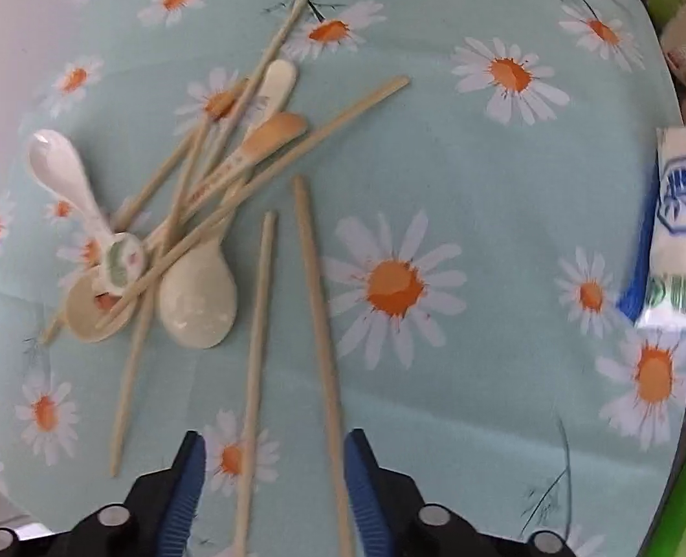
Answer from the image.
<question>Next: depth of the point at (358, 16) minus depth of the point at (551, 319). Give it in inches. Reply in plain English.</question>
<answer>The point at (358, 16) sits 1.7 in further back.</answer>
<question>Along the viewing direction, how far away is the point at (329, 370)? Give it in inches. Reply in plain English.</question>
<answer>Depth: 6.3 in.</answer>
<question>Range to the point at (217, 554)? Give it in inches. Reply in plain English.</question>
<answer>Somewhere near 5.9 in.</answer>
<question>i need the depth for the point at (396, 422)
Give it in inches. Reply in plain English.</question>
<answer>6.1 in from the camera.</answer>
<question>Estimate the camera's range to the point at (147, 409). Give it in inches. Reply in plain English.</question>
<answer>Its depth is about 6.7 in.</answer>
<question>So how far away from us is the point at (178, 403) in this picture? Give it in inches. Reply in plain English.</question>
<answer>Somewhere near 6.6 in.</answer>
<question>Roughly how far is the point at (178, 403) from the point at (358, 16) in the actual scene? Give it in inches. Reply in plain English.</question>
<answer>roughly 9.2 in</answer>
